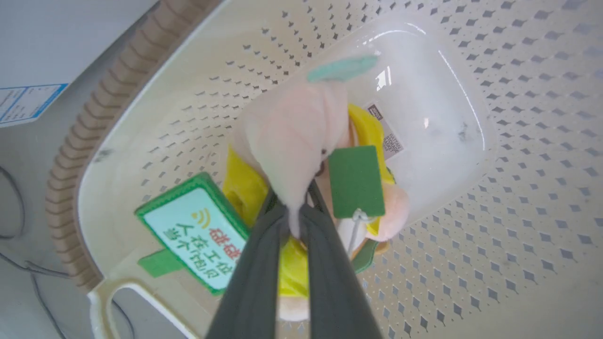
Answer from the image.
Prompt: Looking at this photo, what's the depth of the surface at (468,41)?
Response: 0.170 m

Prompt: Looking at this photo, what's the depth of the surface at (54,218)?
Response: 0.111 m

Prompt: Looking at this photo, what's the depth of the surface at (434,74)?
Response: 0.202 m

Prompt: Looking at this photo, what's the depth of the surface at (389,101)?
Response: 0.219 m

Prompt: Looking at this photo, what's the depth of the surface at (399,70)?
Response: 0.208 m

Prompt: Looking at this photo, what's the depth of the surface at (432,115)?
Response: 0.217 m

